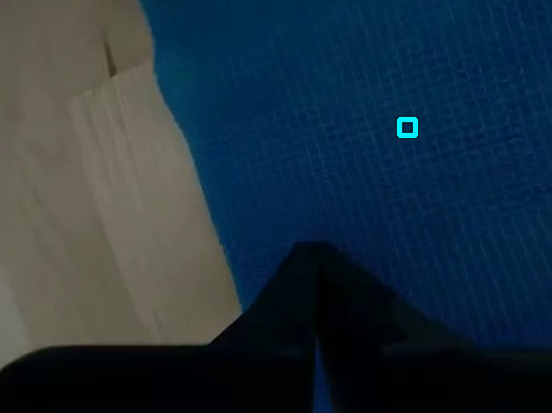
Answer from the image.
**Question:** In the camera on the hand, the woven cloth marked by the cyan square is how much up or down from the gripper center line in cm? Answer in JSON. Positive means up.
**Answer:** {"up_cm": 3.6}

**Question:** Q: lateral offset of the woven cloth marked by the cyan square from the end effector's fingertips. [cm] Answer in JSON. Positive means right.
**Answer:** {"right_cm": 2.2}

